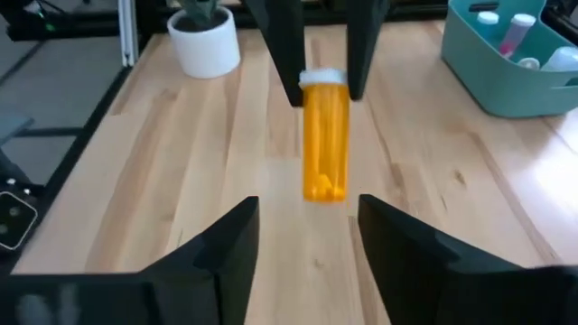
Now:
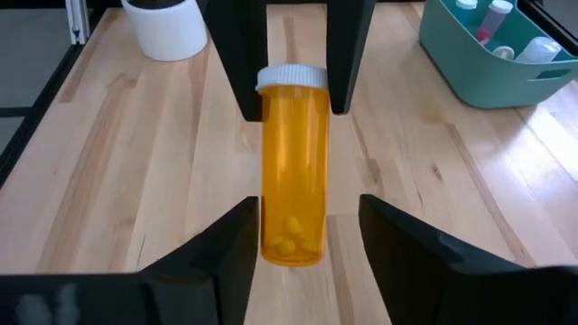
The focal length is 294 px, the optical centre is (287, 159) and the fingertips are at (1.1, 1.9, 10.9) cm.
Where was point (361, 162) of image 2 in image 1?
[384, 166]
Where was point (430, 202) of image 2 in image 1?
[453, 206]
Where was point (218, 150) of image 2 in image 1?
[248, 154]
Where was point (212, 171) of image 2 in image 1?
[243, 173]
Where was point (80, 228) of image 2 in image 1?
[126, 223]
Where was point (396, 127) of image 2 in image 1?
[418, 135]
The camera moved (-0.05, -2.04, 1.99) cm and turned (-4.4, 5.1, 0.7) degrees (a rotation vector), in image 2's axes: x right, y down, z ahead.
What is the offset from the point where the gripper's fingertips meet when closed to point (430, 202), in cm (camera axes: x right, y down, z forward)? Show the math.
Same point in image 1: (453, 206)
Lens distortion: small
With the camera's turn undone = (453, 206) rotated by (4.4, -5.1, -0.7) degrees = (419, 180)
Shift in y = 180 - 202 = -22 px
Pixels from centre = 180 - 159 = 21 px
Depth = (focal length * move down - pixels from centre * move ahead) / shift = (294 * (-2.04) - 21 * 1.99) / (-22) = (-599.76 - 41.79) / (-22) = -641.55 / (-22) = 29.2 cm
Right of the camera = (x - centre x) * depth / focal length = (430 - 287) * 29.2 / 294 = 14.2 cm
Down from the camera = (y - centre y) * depth / focal length = (202 - 159) * 29.2 / 294 = 4.3 cm
Offset = (right, down, depth) - fingertips = (14.2, 4.3, 29.2) - (1.1, 1.9, 10.9) = (13.1, 2.4, 18.3) cm
Is that point where the fingertips would close? no
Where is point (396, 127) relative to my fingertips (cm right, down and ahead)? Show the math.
Same point in image 1: (418, 135)
Lens distortion: small
With the camera's turn undone = (418, 135) rotated by (4.4, -5.1, -0.7) degrees = (388, 112)
Shift in y = 112 - 127 = -15 px
Pixels from centre = 112 - 159 = -47 px
Depth = (focal length * move down - pixels from centre * move ahead) / shift = (294 * (-2.04) - (-47) * 1.99) / (-15) = (-599.76 - (-93.53)) / (-15) = -506.23 / (-15) = 33.7 cm
Right of the camera = (x - centre x) * depth / focal length = (396 - 287) * 33.7 / 294 = 12.5 cm
Down from the camera = (y - centre y) * depth / focal length = (127 - 159) * 33.7 / 294 = -3.7 cm
Offset = (right, down, depth) - fingertips = (12.5, -3.7, 33.7) - (1.1, 1.9, 10.9) = (11.4, -5.6, 22.8) cm
Is that point where the fingertips would close? no
